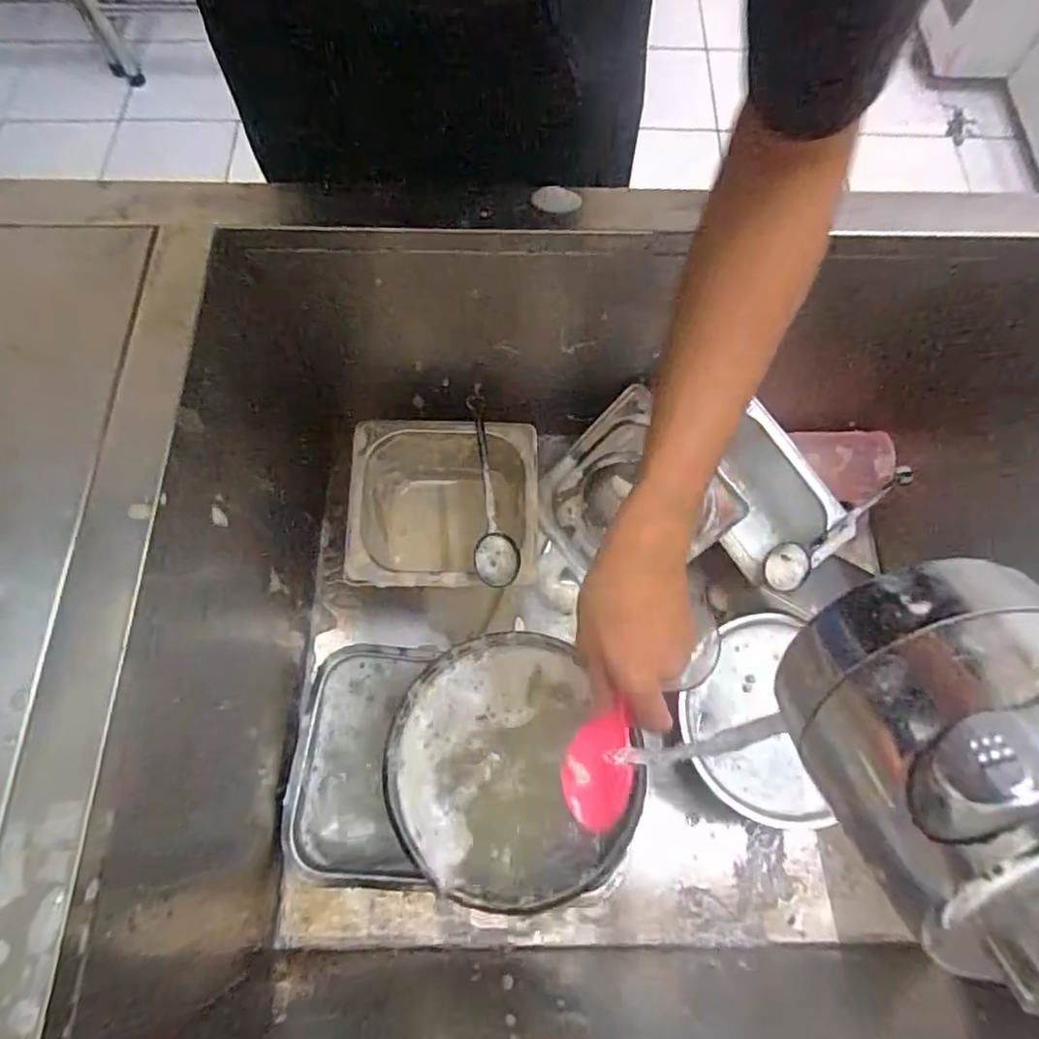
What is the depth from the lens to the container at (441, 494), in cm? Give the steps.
Edge pixels: (348, 504), (537, 504)
Real size across the view ≈ 19.5 cm
Size in the image = 537 − 348 = 189 px
Focal length ≈ 620 px
Depth = focal length × real size / size in the image = 620 × 19.5 / 189 = 64.0 cm
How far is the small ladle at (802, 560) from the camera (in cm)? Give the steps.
Edge pixels: (766, 587), (899, 466)
Real size across the view ≈ 17.3 cm
Size in the image = √((899 − 766)² + (587 − 466)²) = 180 px
Depth = focal length × real size / size in the image = 620 × 17.3 / 180 = 59.6 cm
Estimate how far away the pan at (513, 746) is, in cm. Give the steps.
Edge pixels: (515, 630), (515, 914)
Real size across the view ≈ 24.7 cm
Size in the image = 914 − 630 = 284 px
Depth = focal length × real size / size in the image = 620 × 24.7 / 284 = 53.9 cm
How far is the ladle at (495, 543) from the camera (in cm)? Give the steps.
Edge pixels: (477, 389), (483, 584)
Real size across the view ≈ 18.4 cm
Size in the image = √((483 − 477)² + (584 − 389)²) = 195 px
Depth = focal length × real size / size in the image = 620 × 18.4 / 195 = 58.5 cm
